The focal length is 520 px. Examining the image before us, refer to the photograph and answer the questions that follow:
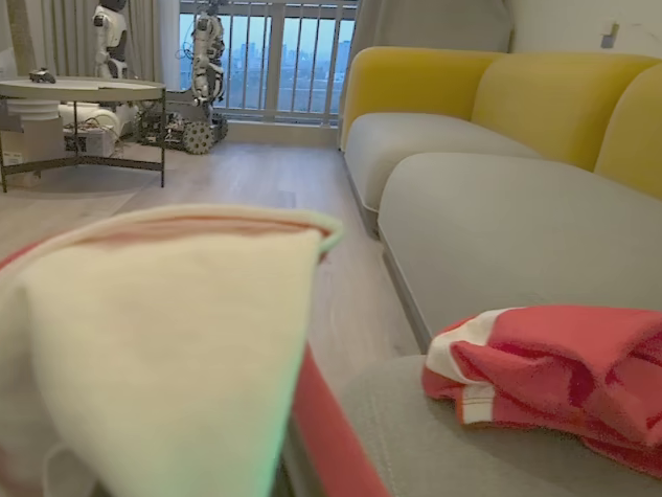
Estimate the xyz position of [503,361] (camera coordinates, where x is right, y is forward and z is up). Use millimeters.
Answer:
(119, 415, -81)

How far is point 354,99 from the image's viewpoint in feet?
10.014

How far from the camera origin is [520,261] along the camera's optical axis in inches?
35.65

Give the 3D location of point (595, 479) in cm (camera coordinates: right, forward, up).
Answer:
(17.5, 40.7, -15.7)

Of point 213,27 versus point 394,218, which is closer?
point 394,218

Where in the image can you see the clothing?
(156, 358)

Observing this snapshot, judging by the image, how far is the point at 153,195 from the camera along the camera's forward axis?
225.4 centimetres

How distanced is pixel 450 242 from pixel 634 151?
0.837 metres

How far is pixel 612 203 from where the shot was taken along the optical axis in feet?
4.073

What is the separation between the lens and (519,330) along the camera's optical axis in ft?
1.437

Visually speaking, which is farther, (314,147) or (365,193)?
(314,147)

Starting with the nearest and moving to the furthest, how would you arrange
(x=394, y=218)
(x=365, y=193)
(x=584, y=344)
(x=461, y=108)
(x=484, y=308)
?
(x=584, y=344) → (x=484, y=308) → (x=394, y=218) → (x=365, y=193) → (x=461, y=108)

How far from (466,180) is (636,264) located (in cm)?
52.1

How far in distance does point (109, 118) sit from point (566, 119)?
8.170ft

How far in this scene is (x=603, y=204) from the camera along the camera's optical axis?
4.053 feet

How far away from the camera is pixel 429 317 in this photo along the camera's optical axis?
115.4 centimetres

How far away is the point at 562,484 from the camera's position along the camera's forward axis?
15.83 inches

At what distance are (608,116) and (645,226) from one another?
2.817 feet
